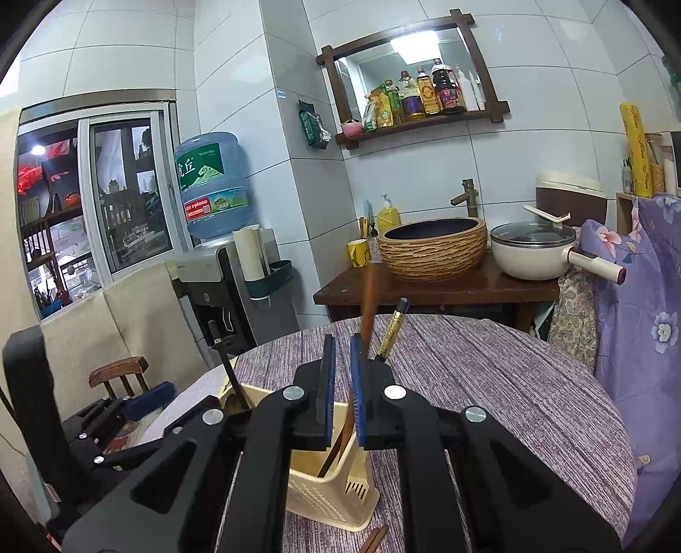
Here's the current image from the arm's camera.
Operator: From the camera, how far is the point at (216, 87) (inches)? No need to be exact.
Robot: around 34 inches
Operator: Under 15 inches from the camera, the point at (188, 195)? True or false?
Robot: false
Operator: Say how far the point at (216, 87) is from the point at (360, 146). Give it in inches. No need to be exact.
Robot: around 29 inches
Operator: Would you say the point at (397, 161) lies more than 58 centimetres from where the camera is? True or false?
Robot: true
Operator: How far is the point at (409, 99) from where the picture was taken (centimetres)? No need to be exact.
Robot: around 84 centimetres
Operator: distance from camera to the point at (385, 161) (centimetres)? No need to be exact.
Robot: around 107 centimetres
